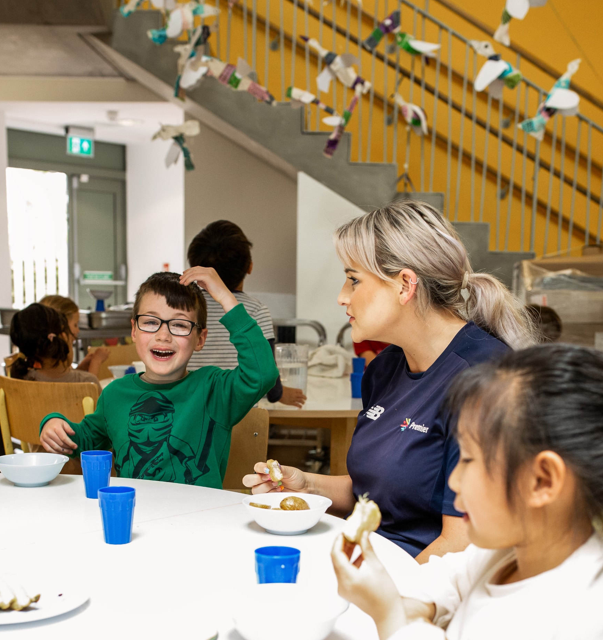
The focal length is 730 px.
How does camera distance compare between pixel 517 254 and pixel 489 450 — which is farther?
pixel 517 254

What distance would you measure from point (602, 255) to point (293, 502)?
3382mm

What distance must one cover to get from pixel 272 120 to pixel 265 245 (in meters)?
1.61

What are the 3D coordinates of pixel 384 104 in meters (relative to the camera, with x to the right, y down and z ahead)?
(0.64, -1.64, 5.59)

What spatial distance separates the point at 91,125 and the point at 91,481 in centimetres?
725

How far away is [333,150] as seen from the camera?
193 inches

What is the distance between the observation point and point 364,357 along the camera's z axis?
3451 millimetres

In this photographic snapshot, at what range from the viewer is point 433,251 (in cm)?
143

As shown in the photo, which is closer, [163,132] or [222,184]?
[163,132]

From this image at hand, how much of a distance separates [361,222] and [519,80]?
3.44 m

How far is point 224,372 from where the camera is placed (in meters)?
1.87

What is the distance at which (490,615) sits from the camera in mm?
748

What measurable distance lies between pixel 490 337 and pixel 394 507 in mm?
380

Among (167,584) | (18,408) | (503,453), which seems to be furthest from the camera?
(18,408)

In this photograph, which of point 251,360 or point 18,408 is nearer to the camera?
point 251,360

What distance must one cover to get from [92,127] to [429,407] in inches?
297

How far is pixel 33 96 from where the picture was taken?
6786 millimetres

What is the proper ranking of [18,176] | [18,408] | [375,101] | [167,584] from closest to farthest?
[167,584]
[18,408]
[375,101]
[18,176]

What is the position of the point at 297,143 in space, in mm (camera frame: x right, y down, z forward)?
(-25, -1203, 5016)

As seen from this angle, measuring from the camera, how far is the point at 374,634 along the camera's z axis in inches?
35.3

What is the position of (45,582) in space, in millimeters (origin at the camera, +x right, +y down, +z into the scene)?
(-345, 354, 982)

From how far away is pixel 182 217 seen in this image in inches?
313

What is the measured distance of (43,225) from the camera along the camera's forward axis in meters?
8.59
